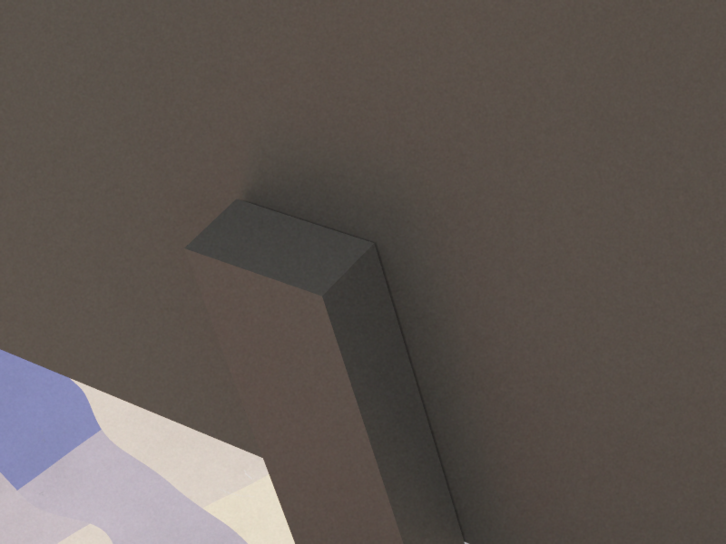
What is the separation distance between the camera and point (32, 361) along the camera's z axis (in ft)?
2.751

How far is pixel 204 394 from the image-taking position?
76.5 centimetres

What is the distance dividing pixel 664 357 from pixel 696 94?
0.323 ft

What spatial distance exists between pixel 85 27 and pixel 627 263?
0.193m

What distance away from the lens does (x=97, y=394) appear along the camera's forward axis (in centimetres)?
104.8

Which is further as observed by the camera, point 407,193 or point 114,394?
point 114,394

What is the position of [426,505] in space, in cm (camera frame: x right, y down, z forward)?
(2.0, 7.5, 68.9)

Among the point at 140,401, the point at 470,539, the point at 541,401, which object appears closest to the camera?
the point at 541,401

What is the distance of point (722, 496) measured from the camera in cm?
60.5

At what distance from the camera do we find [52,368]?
0.831 metres

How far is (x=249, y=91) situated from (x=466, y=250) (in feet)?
0.259

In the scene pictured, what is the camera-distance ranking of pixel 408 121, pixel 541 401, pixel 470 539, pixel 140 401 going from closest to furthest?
pixel 408 121
pixel 541 401
pixel 470 539
pixel 140 401

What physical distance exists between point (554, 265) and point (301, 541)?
0.612 ft

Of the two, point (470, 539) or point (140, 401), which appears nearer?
point (470, 539)

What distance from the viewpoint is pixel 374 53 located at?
22.58 inches

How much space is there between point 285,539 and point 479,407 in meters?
0.307

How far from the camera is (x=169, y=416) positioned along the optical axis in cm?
79.4

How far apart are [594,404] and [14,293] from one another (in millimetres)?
278

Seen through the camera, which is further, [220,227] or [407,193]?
[220,227]

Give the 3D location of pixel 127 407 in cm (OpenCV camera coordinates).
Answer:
(-11.3, 6.5, 103.6)

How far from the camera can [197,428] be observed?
0.786 metres

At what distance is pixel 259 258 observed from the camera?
637 millimetres

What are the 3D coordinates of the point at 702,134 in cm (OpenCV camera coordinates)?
(8.1, -3.3, 51.3)
